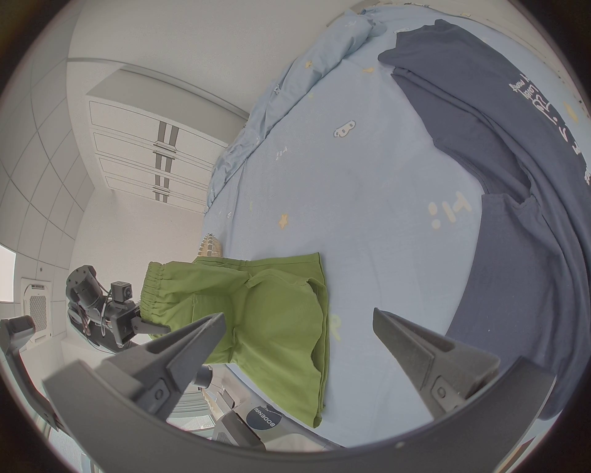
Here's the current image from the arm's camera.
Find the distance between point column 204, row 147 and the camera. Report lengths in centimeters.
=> 123.2 centimeters
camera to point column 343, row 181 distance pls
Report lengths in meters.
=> 0.256 meters
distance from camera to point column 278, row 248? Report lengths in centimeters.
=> 35.5 centimeters
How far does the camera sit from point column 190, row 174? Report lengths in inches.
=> 60.7 inches
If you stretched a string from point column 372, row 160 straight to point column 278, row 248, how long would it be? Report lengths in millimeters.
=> 255 millimeters
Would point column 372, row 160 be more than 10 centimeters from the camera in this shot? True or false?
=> True
